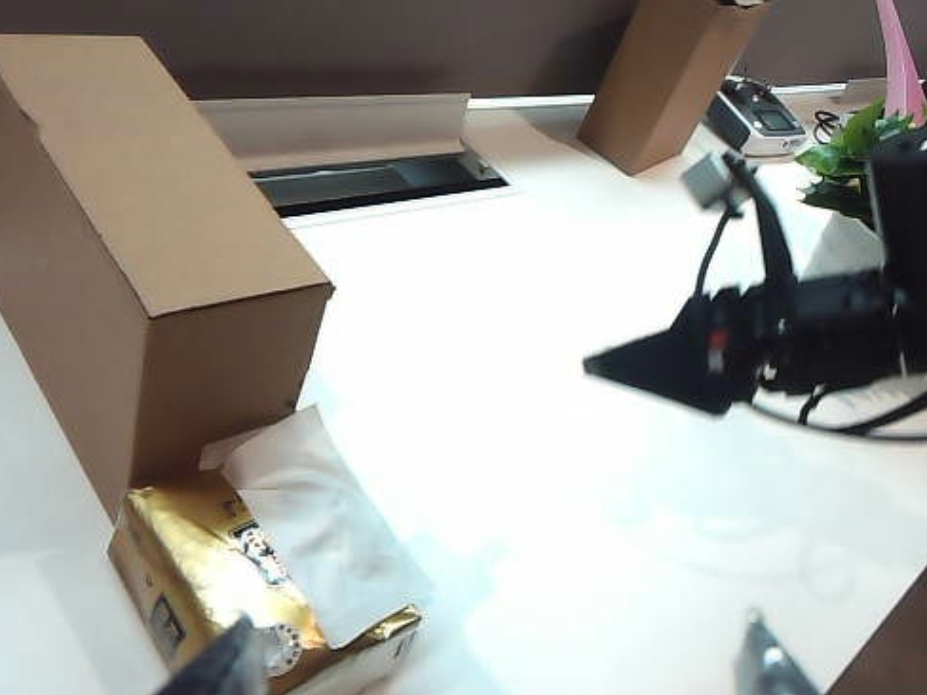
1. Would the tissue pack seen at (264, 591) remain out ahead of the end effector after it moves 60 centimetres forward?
no
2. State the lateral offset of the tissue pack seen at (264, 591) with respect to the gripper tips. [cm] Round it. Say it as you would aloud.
fifteen centimetres left
